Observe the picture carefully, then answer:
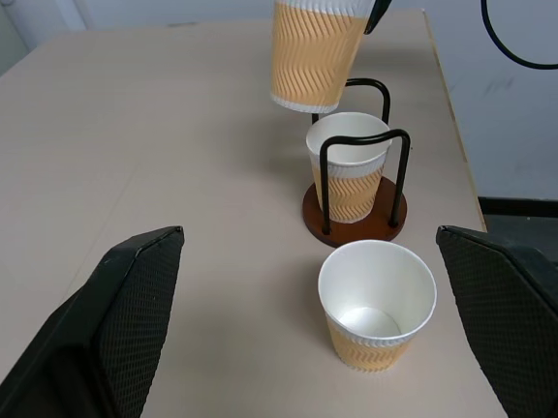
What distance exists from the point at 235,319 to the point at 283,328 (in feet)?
0.135

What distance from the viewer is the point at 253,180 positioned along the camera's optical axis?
43.1 centimetres

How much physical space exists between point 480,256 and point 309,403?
23.2cm

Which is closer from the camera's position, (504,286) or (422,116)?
(504,286)

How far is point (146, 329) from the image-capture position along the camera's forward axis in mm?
77

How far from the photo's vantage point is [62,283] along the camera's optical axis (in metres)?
0.367

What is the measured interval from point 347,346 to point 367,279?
0.177ft

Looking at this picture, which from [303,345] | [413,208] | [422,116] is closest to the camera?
[303,345]

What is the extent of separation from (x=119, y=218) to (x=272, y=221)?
0.171m

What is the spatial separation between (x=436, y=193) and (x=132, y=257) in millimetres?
374

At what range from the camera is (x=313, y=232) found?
371 millimetres

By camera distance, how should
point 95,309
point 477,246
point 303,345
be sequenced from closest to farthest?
point 95,309, point 477,246, point 303,345

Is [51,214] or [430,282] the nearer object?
[430,282]

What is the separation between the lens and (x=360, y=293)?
29.6 centimetres

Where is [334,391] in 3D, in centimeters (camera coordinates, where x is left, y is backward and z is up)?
(-4.1, -27.8, -13.4)

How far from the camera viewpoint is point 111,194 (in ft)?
1.453

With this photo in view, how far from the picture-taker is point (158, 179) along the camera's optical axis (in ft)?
1.483

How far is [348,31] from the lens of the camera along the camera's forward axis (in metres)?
0.268

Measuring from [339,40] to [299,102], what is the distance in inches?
2.13

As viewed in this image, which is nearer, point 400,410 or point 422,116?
point 400,410

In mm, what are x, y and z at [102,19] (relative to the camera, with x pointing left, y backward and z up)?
(425, -903, 456)

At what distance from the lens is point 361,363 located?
0.885ft

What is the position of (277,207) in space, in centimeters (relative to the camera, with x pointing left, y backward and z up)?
(0.2, -40.1, 0.1)
